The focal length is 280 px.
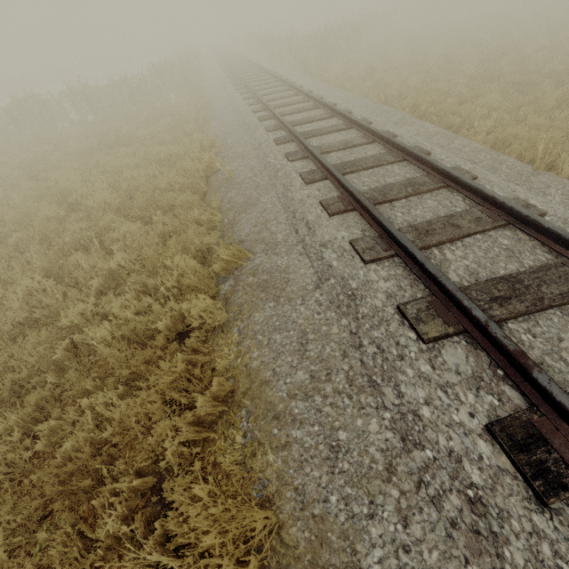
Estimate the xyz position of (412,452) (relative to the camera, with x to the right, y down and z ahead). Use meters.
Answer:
(0.95, 1.26, 2.12)

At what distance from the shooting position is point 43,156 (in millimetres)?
9914

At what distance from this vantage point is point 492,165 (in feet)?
16.9

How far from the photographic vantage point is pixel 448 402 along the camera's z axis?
222cm

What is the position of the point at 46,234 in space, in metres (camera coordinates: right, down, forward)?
(-4.82, -1.02, 5.77)

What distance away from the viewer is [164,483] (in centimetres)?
269

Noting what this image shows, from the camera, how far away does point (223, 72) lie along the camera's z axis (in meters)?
18.7

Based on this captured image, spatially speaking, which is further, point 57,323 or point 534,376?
point 57,323

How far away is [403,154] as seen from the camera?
5453 millimetres

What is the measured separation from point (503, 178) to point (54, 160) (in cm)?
1284

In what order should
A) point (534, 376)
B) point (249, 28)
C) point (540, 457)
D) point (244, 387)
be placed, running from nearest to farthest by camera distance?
point (540, 457)
point (534, 376)
point (244, 387)
point (249, 28)

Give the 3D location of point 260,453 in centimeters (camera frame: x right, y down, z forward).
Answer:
(-20, 144, 242)

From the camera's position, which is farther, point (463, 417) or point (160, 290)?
point (160, 290)

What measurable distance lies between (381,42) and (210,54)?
20.8m

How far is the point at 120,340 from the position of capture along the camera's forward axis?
3611mm

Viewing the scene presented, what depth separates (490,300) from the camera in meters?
2.79

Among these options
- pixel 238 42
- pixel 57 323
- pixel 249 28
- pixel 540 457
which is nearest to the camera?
pixel 540 457

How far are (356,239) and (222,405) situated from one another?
8.46 ft

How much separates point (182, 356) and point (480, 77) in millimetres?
13144

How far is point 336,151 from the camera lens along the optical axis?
245 inches

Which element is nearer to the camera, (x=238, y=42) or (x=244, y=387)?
(x=244, y=387)
